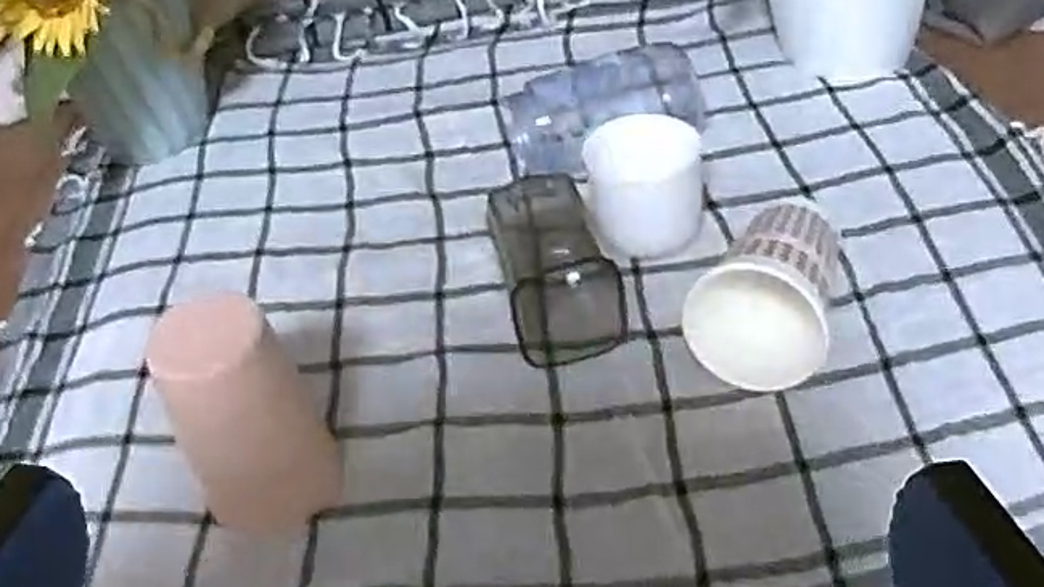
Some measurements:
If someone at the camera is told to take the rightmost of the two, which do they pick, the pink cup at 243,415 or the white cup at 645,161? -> the white cup
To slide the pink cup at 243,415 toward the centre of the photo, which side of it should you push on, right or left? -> left
